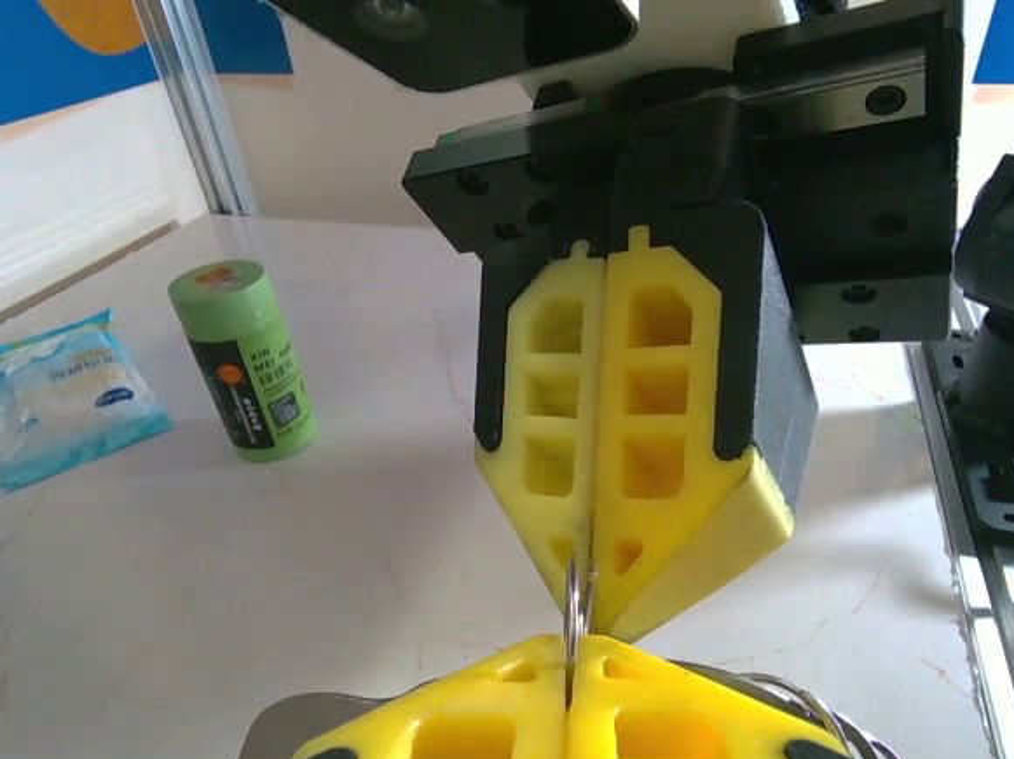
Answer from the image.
Q: What width must the gripper clear to close on the green cylinder located at (x=222, y=300)?
[A] 11.6 cm
[B] 4.9 cm
[C] 7.5 cm
[D] 17.8 cm
A: B
Q: Where along the depth axis is the green cylinder located at (x=222, y=300), counting from the camera?
[A] 34.3 cm
[B] 21.8 cm
A: A
Q: Longest side of the green cylinder located at (x=222, y=300) — how long?
[A] 11.4 cm
[B] 6.2 cm
A: A
